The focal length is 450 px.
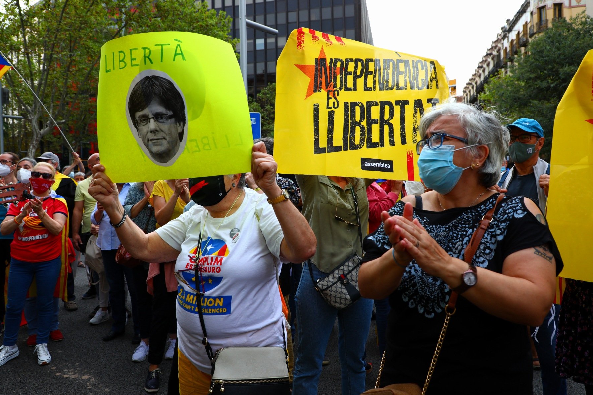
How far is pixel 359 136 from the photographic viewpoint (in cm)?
296

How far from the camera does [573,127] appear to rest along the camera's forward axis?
2.42 metres

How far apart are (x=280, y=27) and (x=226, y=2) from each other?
6.35 meters

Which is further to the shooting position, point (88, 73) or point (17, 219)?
point (88, 73)

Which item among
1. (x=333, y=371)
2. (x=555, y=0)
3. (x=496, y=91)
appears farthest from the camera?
(x=555, y=0)

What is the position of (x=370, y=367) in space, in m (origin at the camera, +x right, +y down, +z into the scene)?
(0.70, 1.61, 4.29)

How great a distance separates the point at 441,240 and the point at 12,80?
19.2 meters

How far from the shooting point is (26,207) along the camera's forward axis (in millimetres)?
4349

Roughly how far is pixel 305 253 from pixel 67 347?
413cm

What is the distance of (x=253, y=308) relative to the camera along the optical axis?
7.41 ft

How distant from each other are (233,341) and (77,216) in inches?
195

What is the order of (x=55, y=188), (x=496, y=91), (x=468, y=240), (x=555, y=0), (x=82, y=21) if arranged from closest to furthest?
1. (x=468, y=240)
2. (x=55, y=188)
3. (x=82, y=21)
4. (x=496, y=91)
5. (x=555, y=0)

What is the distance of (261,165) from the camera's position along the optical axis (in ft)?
6.24

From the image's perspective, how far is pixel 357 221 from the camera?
3.16 meters

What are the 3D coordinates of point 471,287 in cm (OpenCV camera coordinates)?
(57, 29, 148)

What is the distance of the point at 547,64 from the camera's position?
909 inches

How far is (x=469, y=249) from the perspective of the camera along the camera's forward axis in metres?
1.67

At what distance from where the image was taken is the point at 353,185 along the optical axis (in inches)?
127

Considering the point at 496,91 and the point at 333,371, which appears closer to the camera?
the point at 333,371

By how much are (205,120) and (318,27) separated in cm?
4698

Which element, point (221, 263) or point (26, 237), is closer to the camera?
point (221, 263)

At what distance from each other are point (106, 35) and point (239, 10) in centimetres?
1228

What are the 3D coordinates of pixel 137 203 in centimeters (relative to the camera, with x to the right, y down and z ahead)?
(-164, 6, 465)
